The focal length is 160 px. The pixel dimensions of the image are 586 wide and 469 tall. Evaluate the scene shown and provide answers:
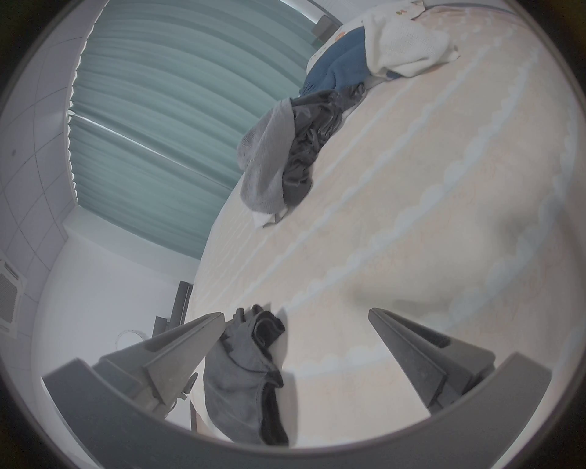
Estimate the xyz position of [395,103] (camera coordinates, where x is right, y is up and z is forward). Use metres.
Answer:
(0.146, 0.187, 0.159)

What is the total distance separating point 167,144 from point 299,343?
6.137ft

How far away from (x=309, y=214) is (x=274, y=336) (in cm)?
17.1

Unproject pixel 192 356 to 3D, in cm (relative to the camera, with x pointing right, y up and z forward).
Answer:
(-4.7, -5.7, 5.5)

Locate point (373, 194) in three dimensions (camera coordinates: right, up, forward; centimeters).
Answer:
(8.4, 4.2, 15.0)

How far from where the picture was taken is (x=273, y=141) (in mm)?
241

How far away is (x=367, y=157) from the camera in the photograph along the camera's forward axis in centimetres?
17.4

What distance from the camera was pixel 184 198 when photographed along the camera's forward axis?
64.58 inches

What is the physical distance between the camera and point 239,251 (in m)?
0.43

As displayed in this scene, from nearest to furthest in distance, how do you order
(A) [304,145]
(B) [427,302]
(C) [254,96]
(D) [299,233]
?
1. (B) [427,302]
2. (D) [299,233]
3. (A) [304,145]
4. (C) [254,96]

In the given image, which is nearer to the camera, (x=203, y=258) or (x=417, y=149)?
(x=417, y=149)

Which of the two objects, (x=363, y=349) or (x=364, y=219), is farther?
(x=364, y=219)

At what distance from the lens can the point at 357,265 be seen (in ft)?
0.45

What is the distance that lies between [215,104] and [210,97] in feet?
0.26

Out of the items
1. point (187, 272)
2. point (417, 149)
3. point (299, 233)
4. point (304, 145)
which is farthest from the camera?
point (187, 272)

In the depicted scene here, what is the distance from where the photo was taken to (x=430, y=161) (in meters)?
0.11

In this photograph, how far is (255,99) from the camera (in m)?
1.03

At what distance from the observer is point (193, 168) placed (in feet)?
4.59

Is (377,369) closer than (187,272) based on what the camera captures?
Yes

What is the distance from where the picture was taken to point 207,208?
1.79 m

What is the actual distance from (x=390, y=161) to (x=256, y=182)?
0.19 m

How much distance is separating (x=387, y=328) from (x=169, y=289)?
3.17 m

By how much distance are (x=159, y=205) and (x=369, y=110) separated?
234.7 centimetres
